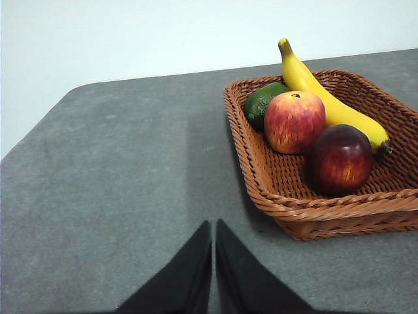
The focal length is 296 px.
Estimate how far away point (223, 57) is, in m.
0.703
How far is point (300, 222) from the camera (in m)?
0.233
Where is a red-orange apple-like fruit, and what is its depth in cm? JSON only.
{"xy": [294, 120], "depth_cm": 32.2}
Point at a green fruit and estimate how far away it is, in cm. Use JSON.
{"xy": [262, 100], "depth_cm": 38.7}
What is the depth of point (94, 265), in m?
0.258
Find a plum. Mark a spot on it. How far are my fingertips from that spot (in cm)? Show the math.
Where the fingertips would meet: at (216, 228), depth ≈ 12.3 cm
Plum: at (339, 159), depth ≈ 26.4 cm
Forward = object depth - fingertip depth = 26.4 - 12.3 = 14.1 cm
Right of the fingertips ≈ 11.1 cm
Down from the fingertips ≈ -2.8 cm
Distance = √(forward² + right² + down²) = √(14.1² + 11.1² + (-2.8)²) = 18.2 cm
